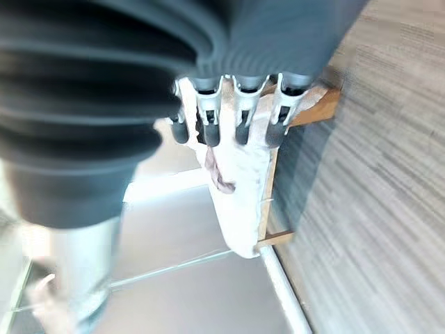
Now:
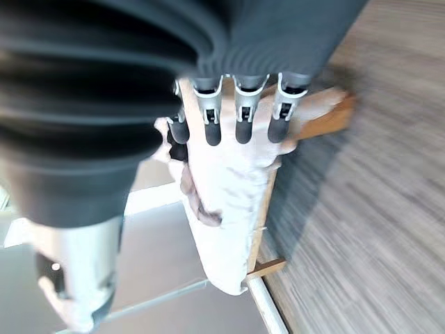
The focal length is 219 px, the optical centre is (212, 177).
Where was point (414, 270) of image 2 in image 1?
[380, 226]
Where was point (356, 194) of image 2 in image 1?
[341, 169]
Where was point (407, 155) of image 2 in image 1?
[373, 136]
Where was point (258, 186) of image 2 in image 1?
[263, 162]
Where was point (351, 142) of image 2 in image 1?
[337, 128]
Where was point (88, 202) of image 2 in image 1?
moved
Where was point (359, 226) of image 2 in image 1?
[344, 195]
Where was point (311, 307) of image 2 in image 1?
[312, 270]
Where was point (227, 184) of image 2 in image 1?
[237, 157]
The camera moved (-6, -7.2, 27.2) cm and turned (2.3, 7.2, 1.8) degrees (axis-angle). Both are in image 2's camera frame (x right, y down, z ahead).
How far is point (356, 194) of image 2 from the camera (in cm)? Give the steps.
In image 1: (341, 169)
Lens distortion: small
Corrected for the turn = (341, 169) rotated by (-2.3, -7.2, -1.8) degrees = (306, 175)
Disparity in x = 306 - 356 = -50 px
Pixels from centre = 306 - 212 = 94 px
Depth = (focal length × move right - pixels from centre × move ahead) / disparity = (219 × (-6) - 94 × 27.2) / (-50) = (-1314 - 2556.8) / (-50) = -3870.8 / (-50) = 77.4 cm
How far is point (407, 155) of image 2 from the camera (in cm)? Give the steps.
In image 1: (373, 136)
Lens distortion: small
Corrected for the turn = (373, 136) rotated by (-2.3, -7.2, -1.8) degrees = (332, 144)
Disparity in x = 332 - 407 = -75 px
Pixels from centre = 332 - 212 = 120 px
Depth = (focal length × move right - pixels from centre × move ahead) / disparity = (219 × (-6) - 120 × 27.2) / (-75) = (-1314 - 3264) / (-75) = -4578 / (-75) = 61.0 cm
